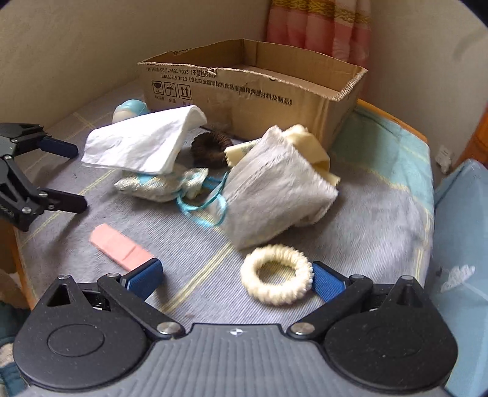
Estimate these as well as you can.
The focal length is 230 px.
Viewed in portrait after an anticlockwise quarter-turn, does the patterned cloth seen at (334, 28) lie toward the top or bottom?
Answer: Top.
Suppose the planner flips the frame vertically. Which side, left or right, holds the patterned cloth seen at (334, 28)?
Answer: Right.
